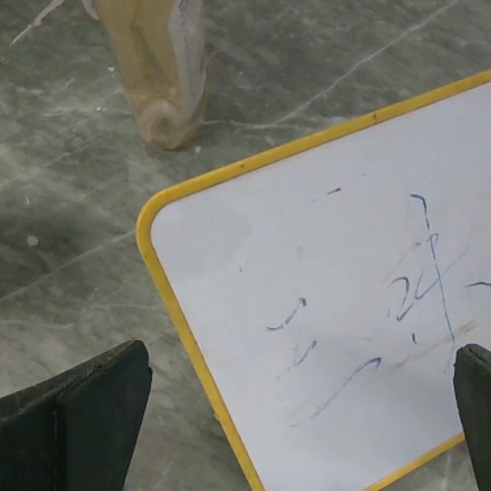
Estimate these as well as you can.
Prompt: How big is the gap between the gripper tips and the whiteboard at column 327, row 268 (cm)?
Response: around 11.7 cm

